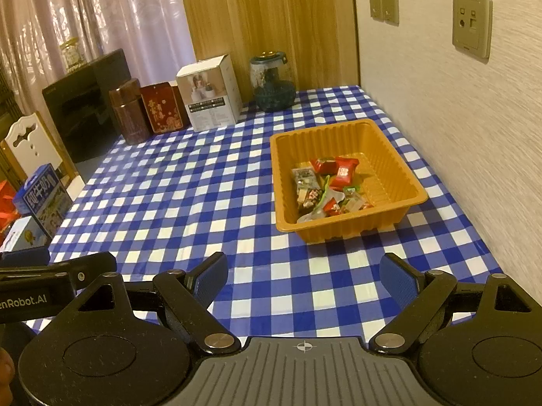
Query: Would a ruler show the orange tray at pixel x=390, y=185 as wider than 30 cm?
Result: no
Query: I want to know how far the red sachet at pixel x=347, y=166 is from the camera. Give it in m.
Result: 0.515 m
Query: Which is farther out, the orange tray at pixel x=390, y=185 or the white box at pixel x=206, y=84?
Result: the white box
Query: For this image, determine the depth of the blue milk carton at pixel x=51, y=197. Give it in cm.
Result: 85.0 cm
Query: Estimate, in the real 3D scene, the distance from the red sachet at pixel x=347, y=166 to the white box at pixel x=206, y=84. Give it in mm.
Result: 467 mm
